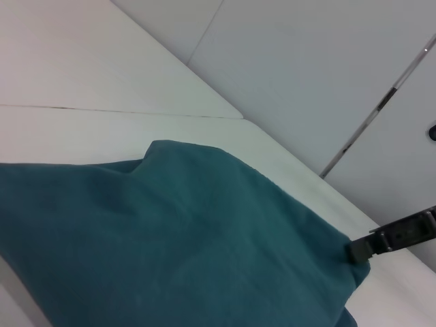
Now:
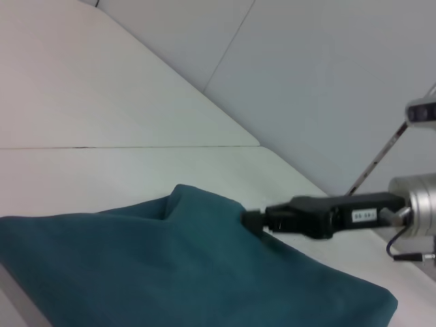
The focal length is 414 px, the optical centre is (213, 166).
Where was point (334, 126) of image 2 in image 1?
[317, 99]
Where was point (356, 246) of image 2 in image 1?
[335, 215]
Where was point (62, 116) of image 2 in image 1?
[40, 77]
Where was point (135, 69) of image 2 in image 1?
[117, 39]
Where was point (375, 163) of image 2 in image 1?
[356, 136]
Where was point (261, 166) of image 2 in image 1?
[244, 137]
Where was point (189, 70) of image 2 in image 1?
[173, 42]
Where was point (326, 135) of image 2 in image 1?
[309, 109]
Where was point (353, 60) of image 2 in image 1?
[336, 33]
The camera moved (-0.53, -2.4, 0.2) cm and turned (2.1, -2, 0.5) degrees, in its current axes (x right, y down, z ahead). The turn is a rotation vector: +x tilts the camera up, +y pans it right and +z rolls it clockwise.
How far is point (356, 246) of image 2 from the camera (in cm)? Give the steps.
Same point in image 1: (335, 215)
Lens distortion: small
With the camera's turn undone = (335, 215) rotated by (-2.1, 2, -0.5) degrees = (352, 230)
Parallax in y = 230 - 246 = -16 px
Pixels from centre = 230 - 166 = 64 px
Depth = (focal length * move down - pixels from centre * move ahead) / parallax = (414 * (-2.4) - 64 * 0.2) / (-16) = (-993.6 - 12.8) / (-16) = -1006.4 / (-16) = 62.9 cm
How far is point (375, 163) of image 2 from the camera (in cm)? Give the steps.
Same point in image 1: (356, 136)
Lens distortion: small
With the camera's turn undone = (356, 136) rotated by (-2.1, 2, -0.5) degrees = (372, 150)
Parallax in y = 150 - 163 = -13 px
Pixels from centre = 150 - 166 = -16 px
Depth = (focal length * move down - pixels from centre * move ahead) / parallax = (414 * (-2.4) - (-16) * 0.2) / (-13) = (-993.6 - (-3.2)) / (-13) = -990.4 / (-13) = 76.2 cm
